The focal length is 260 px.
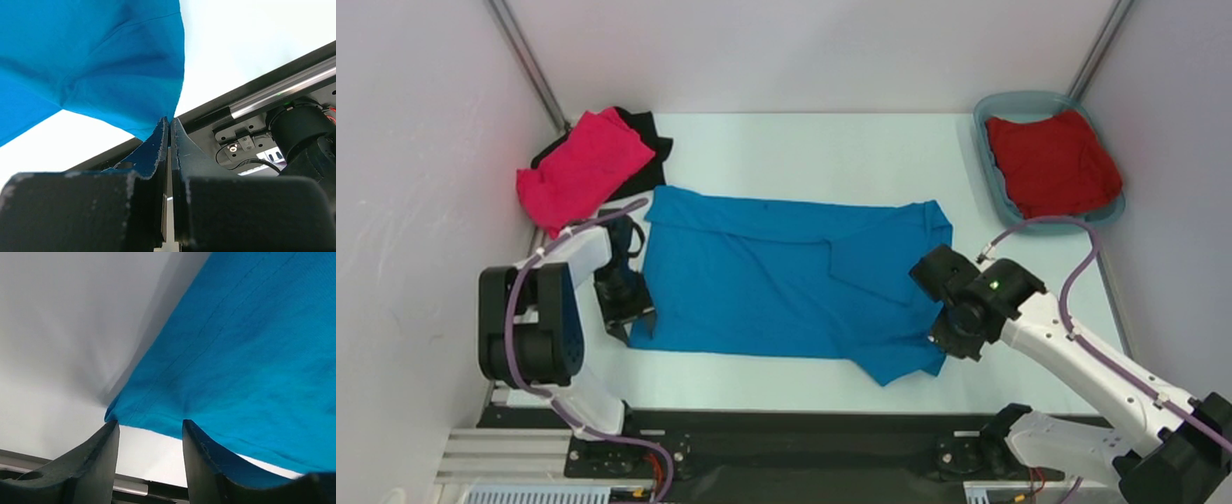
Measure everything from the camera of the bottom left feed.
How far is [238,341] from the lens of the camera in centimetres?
10.0

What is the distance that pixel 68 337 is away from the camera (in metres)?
0.107

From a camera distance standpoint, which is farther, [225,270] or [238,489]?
[225,270]

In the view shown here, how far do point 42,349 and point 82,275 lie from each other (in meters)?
0.043

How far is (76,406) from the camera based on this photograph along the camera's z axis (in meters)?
0.147

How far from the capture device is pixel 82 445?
101mm

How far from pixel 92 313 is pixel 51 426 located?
0.329ft

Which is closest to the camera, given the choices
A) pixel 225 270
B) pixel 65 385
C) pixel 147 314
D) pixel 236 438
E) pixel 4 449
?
pixel 225 270

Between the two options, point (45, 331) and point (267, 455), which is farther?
point (267, 455)

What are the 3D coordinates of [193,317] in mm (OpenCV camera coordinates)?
(9, -20, 91)

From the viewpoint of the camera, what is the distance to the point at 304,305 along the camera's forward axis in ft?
0.288

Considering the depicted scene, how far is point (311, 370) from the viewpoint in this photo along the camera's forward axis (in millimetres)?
112

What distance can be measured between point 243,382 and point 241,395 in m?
0.010

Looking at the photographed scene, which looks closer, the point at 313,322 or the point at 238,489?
the point at 238,489

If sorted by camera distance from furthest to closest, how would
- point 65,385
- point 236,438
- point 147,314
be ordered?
point 236,438 > point 65,385 > point 147,314

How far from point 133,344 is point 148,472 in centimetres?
15.3

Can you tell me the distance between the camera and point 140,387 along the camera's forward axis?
12.6 centimetres

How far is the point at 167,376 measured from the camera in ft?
0.388

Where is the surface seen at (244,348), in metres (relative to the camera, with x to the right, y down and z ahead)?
(0.029, -0.011, 0.102)

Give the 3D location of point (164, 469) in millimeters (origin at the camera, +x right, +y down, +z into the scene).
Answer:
(-4, 79, 223)

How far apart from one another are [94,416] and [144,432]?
0.035m

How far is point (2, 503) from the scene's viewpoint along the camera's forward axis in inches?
1.42

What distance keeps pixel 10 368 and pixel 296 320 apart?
0.123 m
